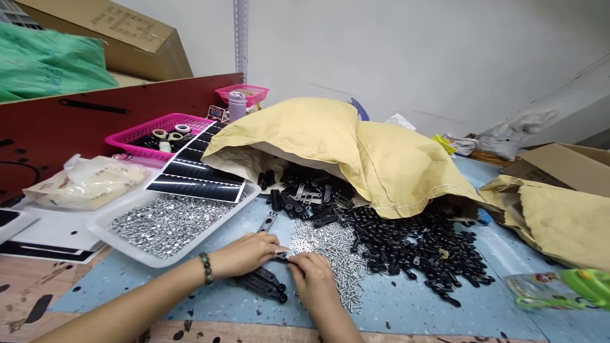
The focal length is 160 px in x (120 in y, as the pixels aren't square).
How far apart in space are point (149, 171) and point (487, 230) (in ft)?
3.523

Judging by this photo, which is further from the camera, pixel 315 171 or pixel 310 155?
pixel 315 171

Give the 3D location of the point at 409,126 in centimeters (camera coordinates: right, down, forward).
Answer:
(75.1, -42.3, 115.1)

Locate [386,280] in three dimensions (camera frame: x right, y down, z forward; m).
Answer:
(0.178, 0.319, 0.336)

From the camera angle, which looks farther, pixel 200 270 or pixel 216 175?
pixel 216 175

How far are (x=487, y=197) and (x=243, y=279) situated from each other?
1.158m

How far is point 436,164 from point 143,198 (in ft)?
2.602

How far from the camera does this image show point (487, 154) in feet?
5.647

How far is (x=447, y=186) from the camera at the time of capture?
38.6cm

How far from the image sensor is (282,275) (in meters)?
0.299

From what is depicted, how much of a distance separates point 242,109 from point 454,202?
1025 millimetres

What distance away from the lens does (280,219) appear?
40.2 centimetres

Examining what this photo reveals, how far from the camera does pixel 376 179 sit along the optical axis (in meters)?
0.546

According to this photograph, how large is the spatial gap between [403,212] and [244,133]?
51.2 centimetres

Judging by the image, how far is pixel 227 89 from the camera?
0.756m

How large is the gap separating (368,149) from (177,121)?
2.354ft

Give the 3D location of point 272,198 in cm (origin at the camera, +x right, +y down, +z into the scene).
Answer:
(-8.7, 9.5, 41.7)

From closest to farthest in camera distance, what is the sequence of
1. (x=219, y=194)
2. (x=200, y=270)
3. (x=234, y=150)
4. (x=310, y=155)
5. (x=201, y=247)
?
(x=200, y=270) → (x=201, y=247) → (x=219, y=194) → (x=234, y=150) → (x=310, y=155)

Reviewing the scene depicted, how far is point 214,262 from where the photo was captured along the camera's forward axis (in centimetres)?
22.1

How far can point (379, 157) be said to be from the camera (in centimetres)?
60.6

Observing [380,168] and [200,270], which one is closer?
[200,270]

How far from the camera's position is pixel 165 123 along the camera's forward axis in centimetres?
51.8

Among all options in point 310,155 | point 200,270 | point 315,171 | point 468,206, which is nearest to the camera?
point 200,270
